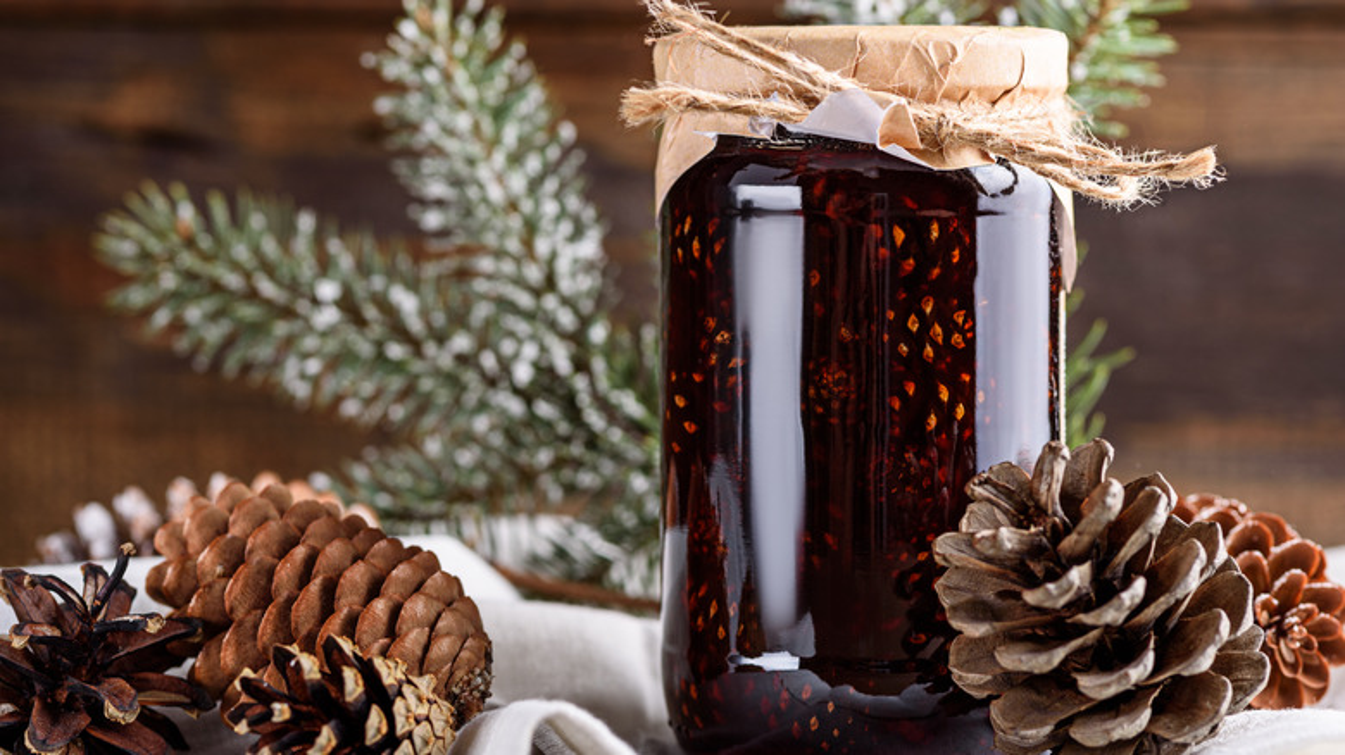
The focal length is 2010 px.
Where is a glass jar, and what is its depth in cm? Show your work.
Pixel: (840, 431)
Endpoints: (788, 747), (882, 152)
Size in pixels = sqrt((882 - 788)**2 + (747 - 152)**2) = 602 px
Physical size ~ 11.5 cm
Distance = focal length * physical size / size in pixels = 2010 * 11.5 / 602 = 38.4 cm
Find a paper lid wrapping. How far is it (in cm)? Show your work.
Pixel: (871, 68)
Endpoints: (661, 81), (1068, 54)
Size in pixels = sqrt((1068 - 661)**2 + (81 - 54)**2) = 408 px
Physical size ~ 7.7 cm
Distance = focal length * physical size / size in pixels = 2010 * 7.7 / 408 = 37.9 cm
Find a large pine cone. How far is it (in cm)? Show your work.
Pixel: (316, 590)
Endpoints: (157, 545), (488, 642)
Size in pixels = sqrt((488 - 157)**2 + (642 - 545)**2) = 345 px
Physical size ~ 6.8 cm
Distance = focal length * physical size / size in pixels = 2010 * 6.8 / 345 = 39.6 cm
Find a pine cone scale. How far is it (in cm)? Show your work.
Pixel: (1118, 676)
Endpoints: (1082, 692), (1156, 659)
Size in pixels = sqrt((1156 - 1082)**2 + (692 - 659)**2) = 81 px
Physical size ~ 1.4 cm
Distance = focal length * physical size / size in pixels = 2010 * 1.4 / 81 = 34.7 cm
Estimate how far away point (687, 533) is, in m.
0.405
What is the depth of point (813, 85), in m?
0.377
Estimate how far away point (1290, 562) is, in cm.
41.5
